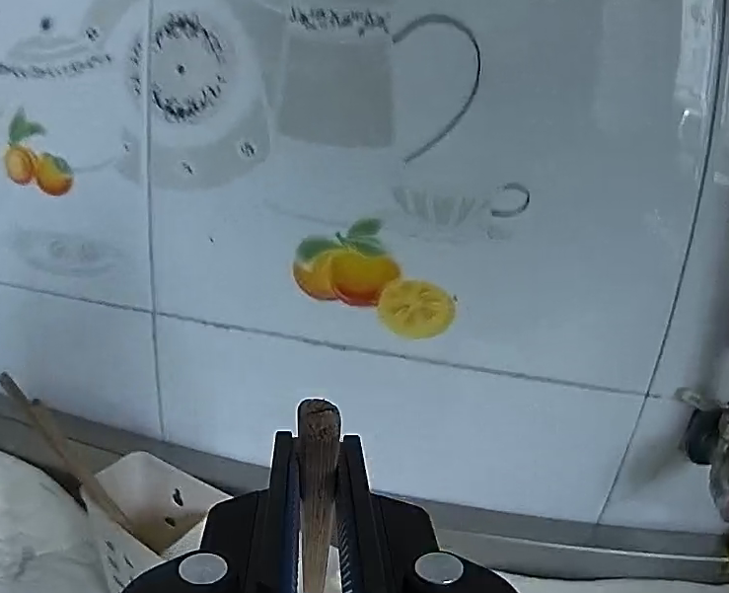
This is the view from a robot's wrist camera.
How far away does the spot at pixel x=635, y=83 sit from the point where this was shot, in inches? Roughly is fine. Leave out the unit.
11

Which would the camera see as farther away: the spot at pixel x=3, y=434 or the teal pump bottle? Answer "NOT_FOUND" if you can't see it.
NOT_FOUND

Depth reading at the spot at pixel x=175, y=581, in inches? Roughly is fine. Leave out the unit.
3

